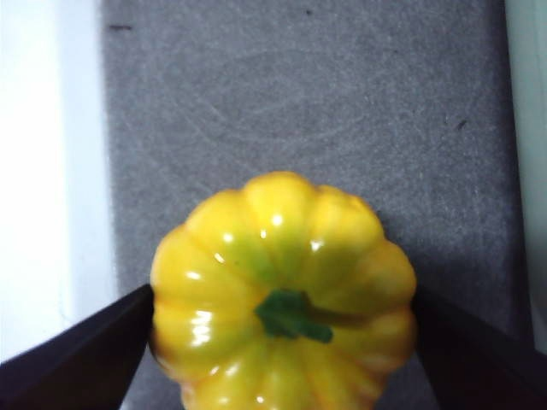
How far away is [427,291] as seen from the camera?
11.1 cm

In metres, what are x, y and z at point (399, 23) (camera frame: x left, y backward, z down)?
(-0.049, -0.158, -0.074)

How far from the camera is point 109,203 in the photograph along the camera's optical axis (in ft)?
0.489

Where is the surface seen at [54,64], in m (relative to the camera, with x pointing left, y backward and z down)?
(0.087, -0.150, -0.054)

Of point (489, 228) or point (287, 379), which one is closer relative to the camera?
point (287, 379)

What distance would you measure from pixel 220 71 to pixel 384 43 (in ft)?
0.221

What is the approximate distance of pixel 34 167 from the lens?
0.148m

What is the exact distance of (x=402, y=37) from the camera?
6.23 inches

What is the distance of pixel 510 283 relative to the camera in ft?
0.515

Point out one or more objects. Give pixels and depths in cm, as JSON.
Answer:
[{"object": "pumpkin", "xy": [282, 291], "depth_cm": 9.2}]

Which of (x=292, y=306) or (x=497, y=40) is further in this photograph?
(x=497, y=40)

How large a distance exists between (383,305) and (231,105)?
0.097m

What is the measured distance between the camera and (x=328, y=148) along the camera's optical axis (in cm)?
15.5

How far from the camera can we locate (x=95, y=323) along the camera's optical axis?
0.313 ft

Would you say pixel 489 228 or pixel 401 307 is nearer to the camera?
pixel 401 307

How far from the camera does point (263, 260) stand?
0.093 metres

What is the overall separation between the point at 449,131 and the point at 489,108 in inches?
0.75
